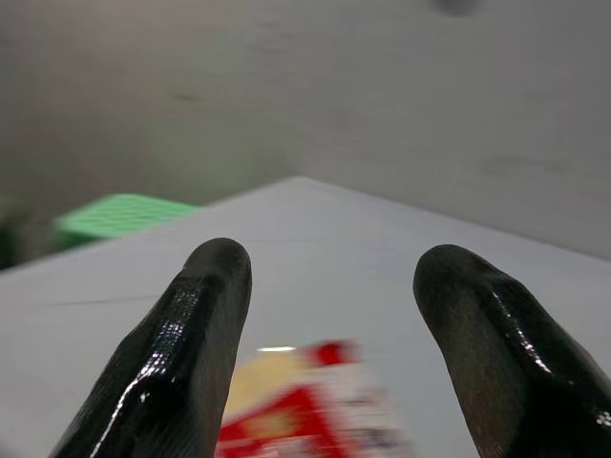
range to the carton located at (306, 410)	10 inches
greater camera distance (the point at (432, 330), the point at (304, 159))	the point at (304, 159)
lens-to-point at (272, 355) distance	12 inches
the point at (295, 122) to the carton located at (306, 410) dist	30 inches
